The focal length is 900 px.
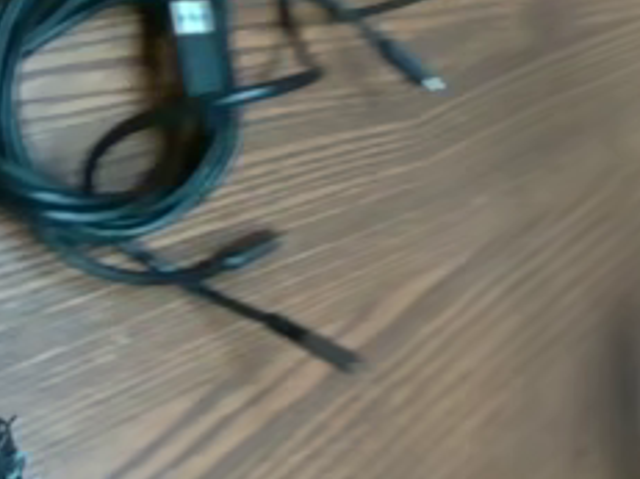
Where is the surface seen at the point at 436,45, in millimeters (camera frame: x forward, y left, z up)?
(436, -58, 96)

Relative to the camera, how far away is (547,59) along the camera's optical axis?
0.49 metres

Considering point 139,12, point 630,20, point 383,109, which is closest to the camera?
point 139,12

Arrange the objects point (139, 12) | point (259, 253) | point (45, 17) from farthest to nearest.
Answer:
point (259, 253) → point (139, 12) → point (45, 17)

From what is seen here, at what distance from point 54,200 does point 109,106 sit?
0.05 metres

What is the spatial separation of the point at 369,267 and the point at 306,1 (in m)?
0.12

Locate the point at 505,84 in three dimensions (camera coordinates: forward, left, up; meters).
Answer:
(0.467, -0.099, 0.082)

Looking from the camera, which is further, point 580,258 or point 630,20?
point 630,20

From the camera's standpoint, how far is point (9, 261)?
1.010 feet

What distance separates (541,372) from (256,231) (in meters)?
0.19

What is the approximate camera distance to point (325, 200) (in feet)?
1.27

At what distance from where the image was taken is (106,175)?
0.33m

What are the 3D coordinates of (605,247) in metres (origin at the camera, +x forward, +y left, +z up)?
(0.515, -0.168, -0.006)

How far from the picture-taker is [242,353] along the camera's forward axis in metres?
0.36

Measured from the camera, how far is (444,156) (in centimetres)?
43.5

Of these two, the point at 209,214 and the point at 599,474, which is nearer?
the point at 209,214

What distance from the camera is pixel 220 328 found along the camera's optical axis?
0.35m

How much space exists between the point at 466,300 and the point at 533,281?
5.4cm

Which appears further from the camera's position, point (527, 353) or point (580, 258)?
point (580, 258)

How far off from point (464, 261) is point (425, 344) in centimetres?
4.7

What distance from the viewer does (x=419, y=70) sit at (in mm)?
425

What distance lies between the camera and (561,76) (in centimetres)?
49.8

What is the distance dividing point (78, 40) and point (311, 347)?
15.0cm
